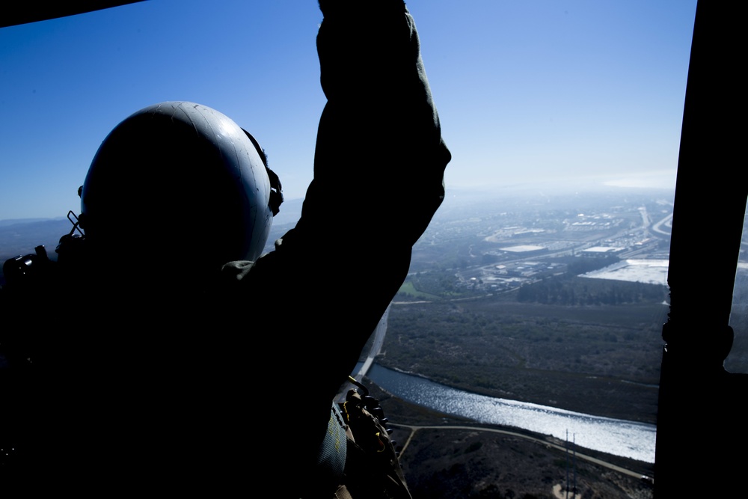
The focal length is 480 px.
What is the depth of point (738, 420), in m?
0.466
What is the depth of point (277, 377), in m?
0.428
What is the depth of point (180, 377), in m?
0.477
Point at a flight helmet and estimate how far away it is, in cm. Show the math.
Location: (179, 190)
Endpoints: (80, 190), (279, 190)
Size in the image = 279 - 80 = 199 px
Physical size ≈ 26.0 cm
Distance = focal length × physical size / size in the image = 480 × 26.0 / 199 = 62.7 cm
